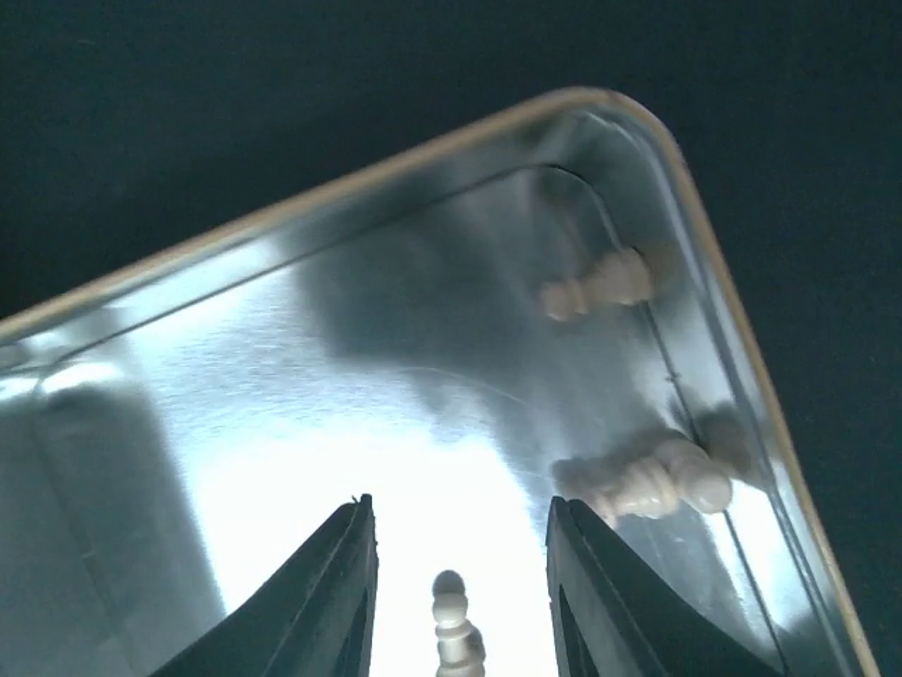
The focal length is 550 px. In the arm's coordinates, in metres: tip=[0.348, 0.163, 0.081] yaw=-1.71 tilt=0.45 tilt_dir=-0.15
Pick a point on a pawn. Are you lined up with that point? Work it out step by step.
Pawn: pixel (461, 655)
Spot straight below the gripper: (458, 453)
Offset right in the image ≈ 0.000 m
Offset up in the image ≈ -0.061 m
Image right, in the arm's axes = (cos(yaw), sin(yaw)) = (cos(-1.71), sin(-1.71)) = (-0.139, -0.990)
Image up, in the arm's axes = (-sin(yaw), cos(yaw)) = (0.990, -0.139)
Move = offset right × image right + offset up × image up = 0.000 × (-0.139, -0.990) + (-0.061) × (0.990, -0.139) = (-0.060, 0.008) m
Goal = tip + move = (0.348, 0.163) + (-0.060, 0.008) = (0.288, 0.171) m
Distance to move = √((-0.060)² + 0.008²) = 0.061 m
Lined up (within 0.02 m)? 0.061 ≥ 0.02, so no
